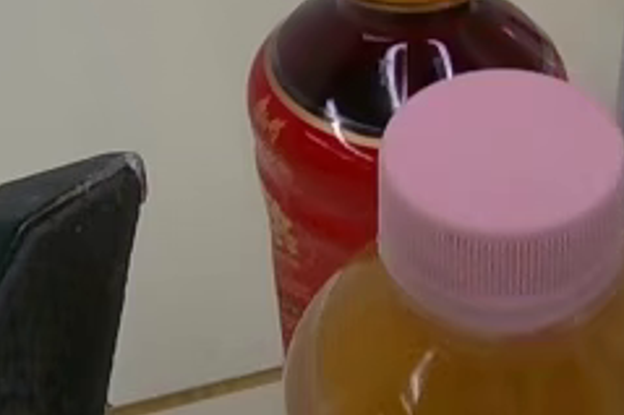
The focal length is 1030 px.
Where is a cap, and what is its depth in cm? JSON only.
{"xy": [502, 165], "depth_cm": 11.7}
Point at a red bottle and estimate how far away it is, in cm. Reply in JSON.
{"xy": [403, 19], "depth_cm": 17.8}
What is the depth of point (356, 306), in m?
0.14
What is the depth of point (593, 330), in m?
0.13
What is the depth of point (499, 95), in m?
0.13
